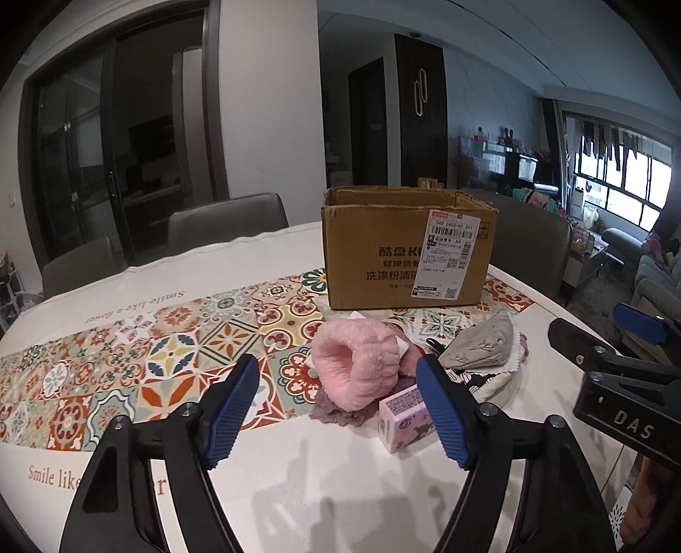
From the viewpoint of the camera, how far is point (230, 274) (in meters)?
0.502

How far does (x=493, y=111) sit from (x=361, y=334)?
3.934 m

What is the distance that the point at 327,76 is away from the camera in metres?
3.003

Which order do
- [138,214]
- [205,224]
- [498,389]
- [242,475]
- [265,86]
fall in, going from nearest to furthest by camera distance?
[242,475] < [498,389] < [205,224] < [265,86] < [138,214]

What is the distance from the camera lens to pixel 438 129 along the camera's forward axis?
7.683 ft

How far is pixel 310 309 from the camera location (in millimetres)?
385

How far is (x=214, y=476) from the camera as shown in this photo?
0.168 metres

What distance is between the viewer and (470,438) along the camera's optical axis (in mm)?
61

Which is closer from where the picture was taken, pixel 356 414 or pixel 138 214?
pixel 356 414

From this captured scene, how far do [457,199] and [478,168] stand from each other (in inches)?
121.27

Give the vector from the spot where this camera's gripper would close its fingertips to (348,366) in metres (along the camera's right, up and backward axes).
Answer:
(0.010, -0.033, -0.094)

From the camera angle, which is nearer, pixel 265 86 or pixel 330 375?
pixel 330 375

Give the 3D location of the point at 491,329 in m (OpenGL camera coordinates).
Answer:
(0.153, -0.040, -0.226)

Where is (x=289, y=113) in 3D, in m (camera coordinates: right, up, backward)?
(-0.273, 0.998, -1.221)

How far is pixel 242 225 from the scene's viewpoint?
70.8 centimetres

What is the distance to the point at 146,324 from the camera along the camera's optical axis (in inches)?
14.26

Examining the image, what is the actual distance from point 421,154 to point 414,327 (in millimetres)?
2697

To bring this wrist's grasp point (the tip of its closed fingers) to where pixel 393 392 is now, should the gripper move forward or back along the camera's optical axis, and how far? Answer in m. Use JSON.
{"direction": "forward", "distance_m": 0.094}

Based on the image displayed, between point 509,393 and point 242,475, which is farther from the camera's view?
point 509,393

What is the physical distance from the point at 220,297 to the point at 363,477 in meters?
0.366

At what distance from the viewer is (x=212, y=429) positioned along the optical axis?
2.58 inches

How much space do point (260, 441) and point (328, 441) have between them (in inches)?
2.47

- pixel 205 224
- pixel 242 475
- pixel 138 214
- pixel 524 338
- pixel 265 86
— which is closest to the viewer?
pixel 242 475

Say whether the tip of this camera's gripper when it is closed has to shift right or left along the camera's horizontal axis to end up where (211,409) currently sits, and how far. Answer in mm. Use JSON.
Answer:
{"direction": "left", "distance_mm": 41}

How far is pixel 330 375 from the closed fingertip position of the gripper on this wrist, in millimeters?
98

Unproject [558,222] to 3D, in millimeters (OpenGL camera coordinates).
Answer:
(466, 141, -392)

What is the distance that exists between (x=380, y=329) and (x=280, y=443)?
0.452 feet
